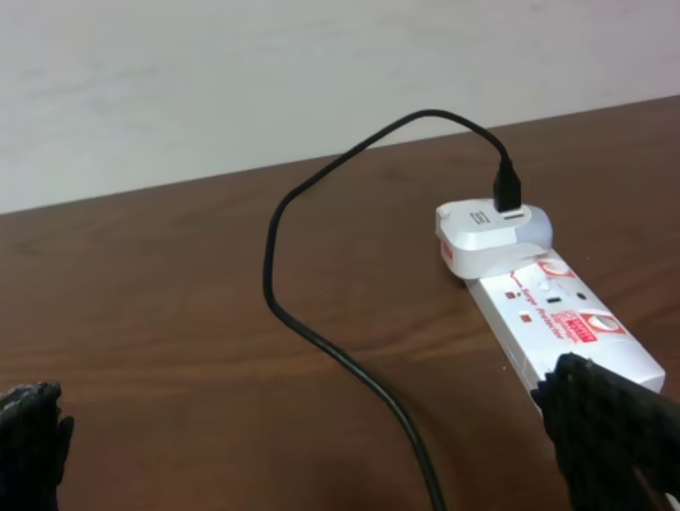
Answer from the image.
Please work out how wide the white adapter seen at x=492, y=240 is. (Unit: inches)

2.7 in.

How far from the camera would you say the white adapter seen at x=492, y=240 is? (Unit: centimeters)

32.5 cm.

